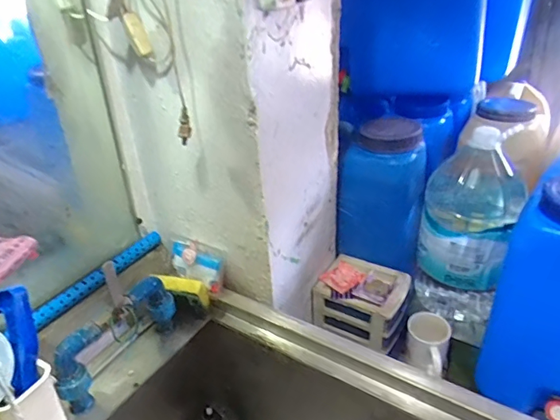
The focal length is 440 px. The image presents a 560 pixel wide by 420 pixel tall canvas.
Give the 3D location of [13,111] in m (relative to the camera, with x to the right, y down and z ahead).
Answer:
(-1.173, -0.433, 1.928)

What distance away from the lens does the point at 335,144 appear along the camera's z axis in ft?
2.72

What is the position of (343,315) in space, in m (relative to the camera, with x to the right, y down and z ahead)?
(0.132, 0.217, 0.900)

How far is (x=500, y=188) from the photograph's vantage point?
905mm

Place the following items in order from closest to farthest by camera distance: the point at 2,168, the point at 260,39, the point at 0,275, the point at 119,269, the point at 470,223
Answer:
the point at 0,275
the point at 260,39
the point at 119,269
the point at 470,223
the point at 2,168

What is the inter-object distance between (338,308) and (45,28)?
73.9 cm

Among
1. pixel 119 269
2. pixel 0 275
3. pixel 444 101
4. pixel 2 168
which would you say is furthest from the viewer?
pixel 2 168

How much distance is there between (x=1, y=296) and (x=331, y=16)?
0.61 meters

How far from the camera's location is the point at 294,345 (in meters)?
0.69

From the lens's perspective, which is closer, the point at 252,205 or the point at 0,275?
the point at 0,275

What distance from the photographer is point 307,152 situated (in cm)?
74.0

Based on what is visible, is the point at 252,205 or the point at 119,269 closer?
the point at 252,205

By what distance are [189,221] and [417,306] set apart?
65.6cm

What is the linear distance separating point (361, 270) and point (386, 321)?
0.14m

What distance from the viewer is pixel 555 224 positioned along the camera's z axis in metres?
0.61

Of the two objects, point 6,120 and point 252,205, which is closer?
point 252,205

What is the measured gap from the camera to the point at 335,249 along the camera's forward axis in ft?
3.19

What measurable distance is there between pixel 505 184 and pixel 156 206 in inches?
27.93

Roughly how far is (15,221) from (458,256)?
0.80 metres

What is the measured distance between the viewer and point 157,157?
0.73 m

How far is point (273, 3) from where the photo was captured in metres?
0.52

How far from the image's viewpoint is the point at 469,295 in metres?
1.03

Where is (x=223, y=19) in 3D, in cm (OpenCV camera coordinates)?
(-6.8, -23.1, 53.0)
